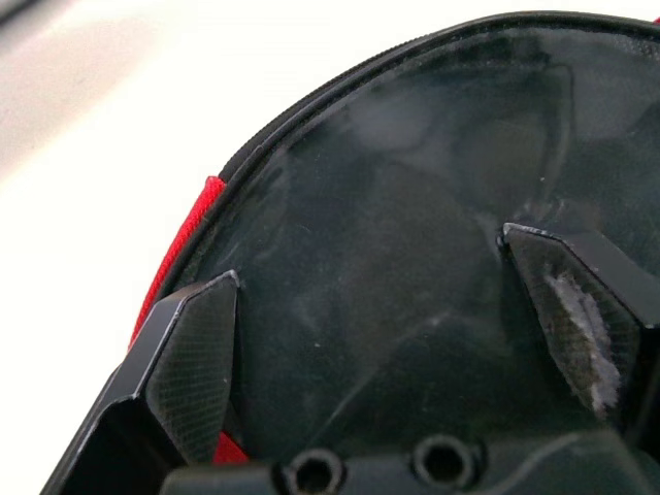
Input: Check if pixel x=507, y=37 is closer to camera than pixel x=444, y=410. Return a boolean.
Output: false
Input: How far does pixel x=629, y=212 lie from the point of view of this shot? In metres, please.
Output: about 0.097 metres
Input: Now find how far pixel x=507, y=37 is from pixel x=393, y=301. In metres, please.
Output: about 0.082 metres
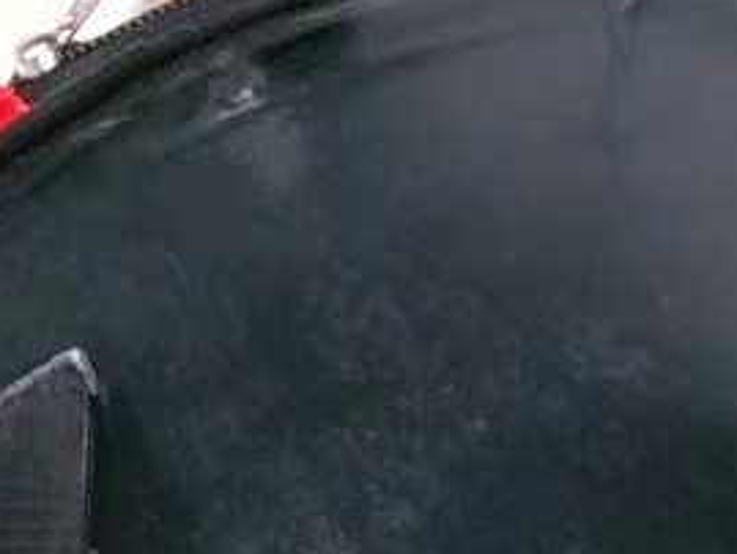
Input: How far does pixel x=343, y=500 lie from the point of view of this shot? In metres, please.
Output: about 0.100 metres
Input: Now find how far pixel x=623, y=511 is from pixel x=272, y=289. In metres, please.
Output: about 0.041 metres
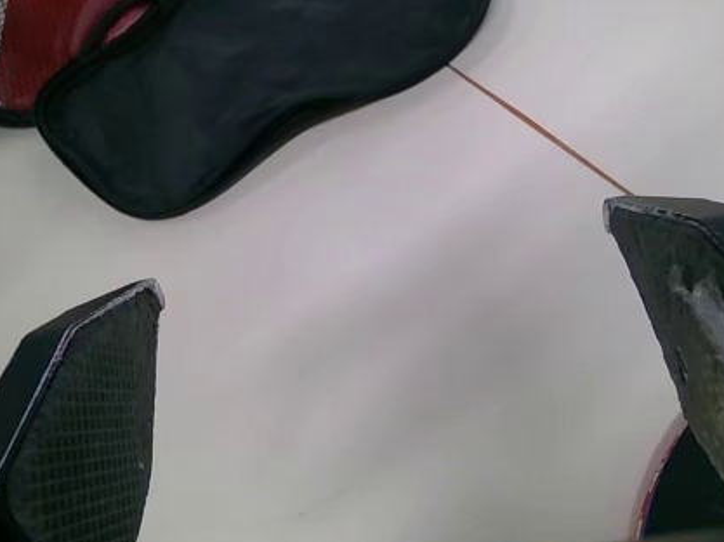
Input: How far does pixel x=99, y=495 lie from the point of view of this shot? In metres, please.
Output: about 0.073 metres
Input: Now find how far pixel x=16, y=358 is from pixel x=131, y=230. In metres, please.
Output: about 0.240 metres
